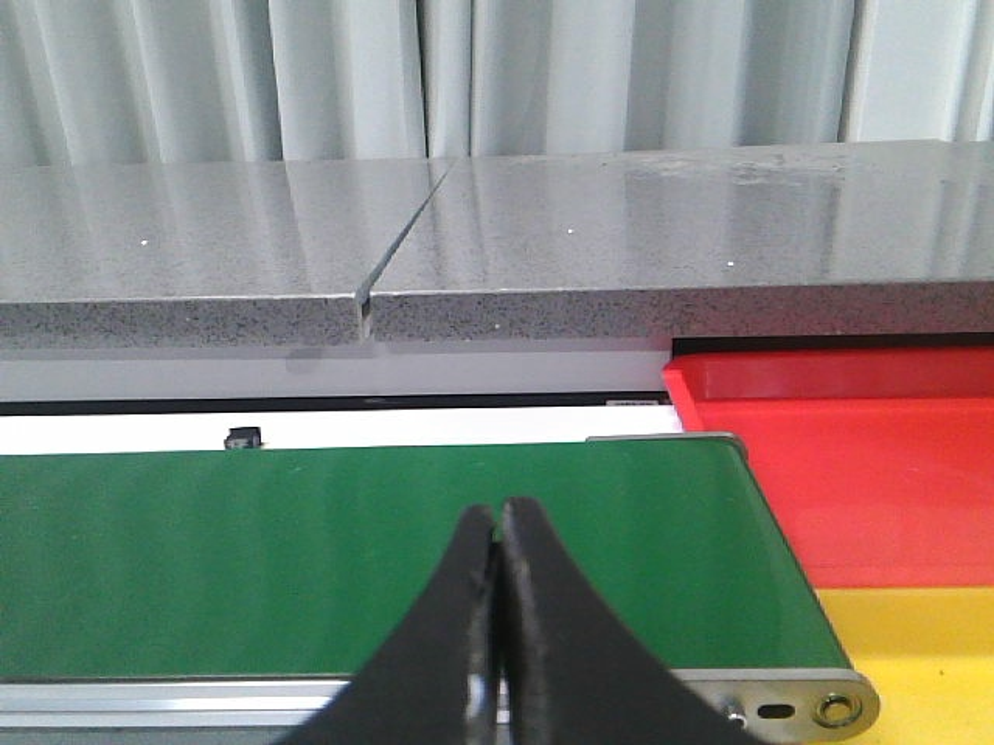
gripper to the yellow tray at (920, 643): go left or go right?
right
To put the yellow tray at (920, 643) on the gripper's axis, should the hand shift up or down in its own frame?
down
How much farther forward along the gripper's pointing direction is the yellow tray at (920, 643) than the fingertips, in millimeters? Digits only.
175
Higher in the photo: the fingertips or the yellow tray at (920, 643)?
the fingertips
